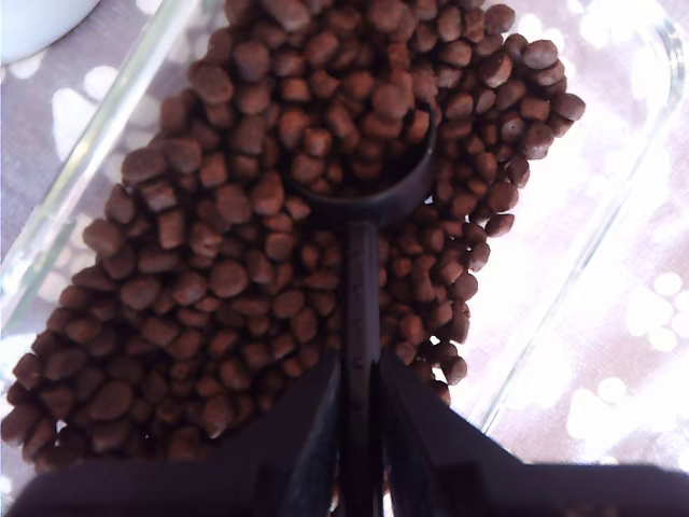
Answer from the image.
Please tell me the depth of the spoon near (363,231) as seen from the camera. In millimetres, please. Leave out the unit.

132

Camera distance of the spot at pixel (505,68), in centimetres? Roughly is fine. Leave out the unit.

15

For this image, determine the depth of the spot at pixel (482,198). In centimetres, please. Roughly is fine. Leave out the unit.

16

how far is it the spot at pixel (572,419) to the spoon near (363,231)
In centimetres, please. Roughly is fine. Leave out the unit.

14

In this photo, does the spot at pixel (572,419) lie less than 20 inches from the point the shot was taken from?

Yes.

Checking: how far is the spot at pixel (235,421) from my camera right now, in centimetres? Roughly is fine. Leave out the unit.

13

